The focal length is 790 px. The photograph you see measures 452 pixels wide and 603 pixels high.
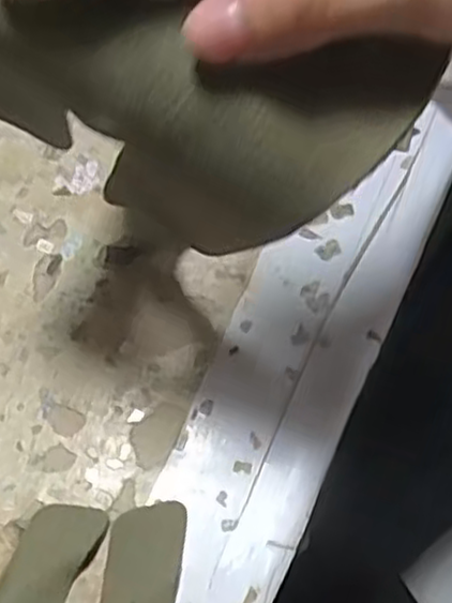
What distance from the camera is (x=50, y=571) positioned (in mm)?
292

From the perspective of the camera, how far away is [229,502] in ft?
1.018

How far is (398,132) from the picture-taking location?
8.04 inches

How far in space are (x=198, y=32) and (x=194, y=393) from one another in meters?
0.167

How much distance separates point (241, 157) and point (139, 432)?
5.85 inches

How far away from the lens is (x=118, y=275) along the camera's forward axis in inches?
13.91

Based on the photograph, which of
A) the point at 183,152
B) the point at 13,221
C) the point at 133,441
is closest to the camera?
the point at 183,152

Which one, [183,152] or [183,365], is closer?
[183,152]

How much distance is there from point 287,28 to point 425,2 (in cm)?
2.9

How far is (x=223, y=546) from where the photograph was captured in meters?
0.302

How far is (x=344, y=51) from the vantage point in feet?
0.627

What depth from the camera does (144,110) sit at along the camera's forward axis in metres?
0.211

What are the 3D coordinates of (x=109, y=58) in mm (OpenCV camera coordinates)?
(-28, -58, 207)

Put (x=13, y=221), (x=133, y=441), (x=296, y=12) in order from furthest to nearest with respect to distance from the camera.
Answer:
(x=13, y=221), (x=133, y=441), (x=296, y=12)

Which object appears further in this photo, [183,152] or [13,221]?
[13,221]

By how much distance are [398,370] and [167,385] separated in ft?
0.874

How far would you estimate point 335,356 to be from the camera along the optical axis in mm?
337

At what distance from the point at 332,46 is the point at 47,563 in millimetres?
209

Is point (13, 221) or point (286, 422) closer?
point (286, 422)

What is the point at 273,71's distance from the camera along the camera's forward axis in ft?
0.646

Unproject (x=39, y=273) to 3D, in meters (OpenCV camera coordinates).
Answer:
(-0.082, -0.011, 0.355)

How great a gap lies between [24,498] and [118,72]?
0.178 m

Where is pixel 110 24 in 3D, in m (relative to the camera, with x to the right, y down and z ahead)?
(-0.028, -0.065, 0.205)
